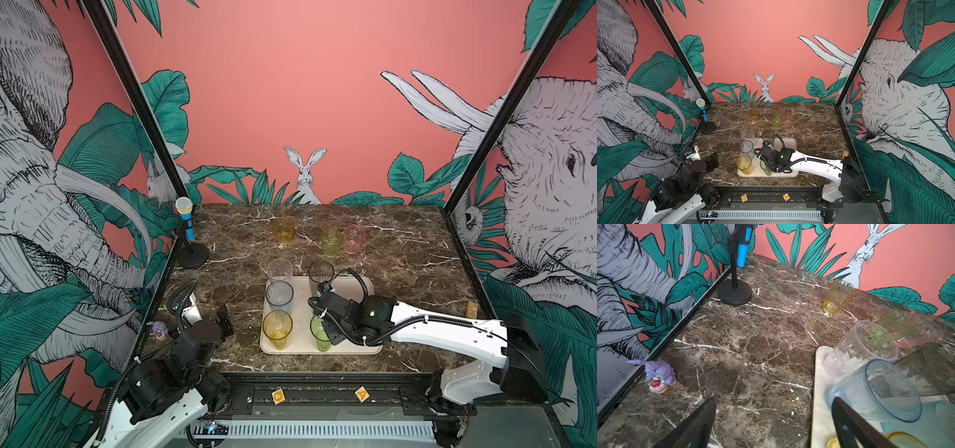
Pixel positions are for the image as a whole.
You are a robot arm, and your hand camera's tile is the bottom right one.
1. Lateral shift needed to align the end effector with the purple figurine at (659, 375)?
Close to 7.9 in to the left.
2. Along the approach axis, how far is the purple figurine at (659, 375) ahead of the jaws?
Estimated 4.3 in.
